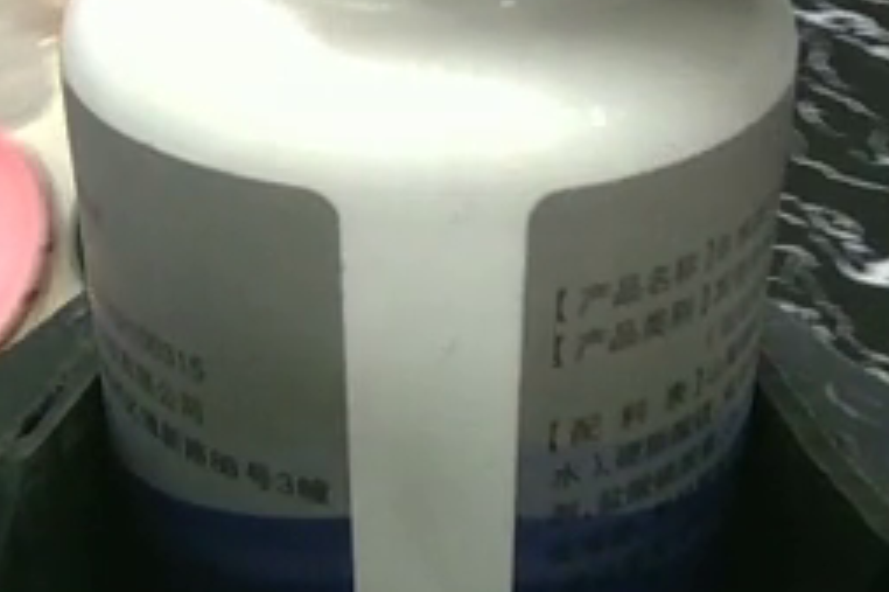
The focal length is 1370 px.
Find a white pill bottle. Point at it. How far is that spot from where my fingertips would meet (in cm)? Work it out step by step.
Where the fingertips would meet: pixel (432, 274), depth ~ 14.9 cm
White pill bottle: pixel (432, 190), depth ~ 7.6 cm
Ahead = object depth - fingertip depth = 7.6 - 14.9 = -7.3 cm
Right of the fingertips ~ 0.1 cm
Down from the fingertips ~ -1.4 cm
Total distance = sqrt(ahead**2 + right**2 + down**2) = sqrt((-7.3)**2 + 0.1**2 + (-1.4)**2) = 7.4 cm
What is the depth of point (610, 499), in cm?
8.9
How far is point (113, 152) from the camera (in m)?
0.085
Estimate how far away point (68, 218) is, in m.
0.659
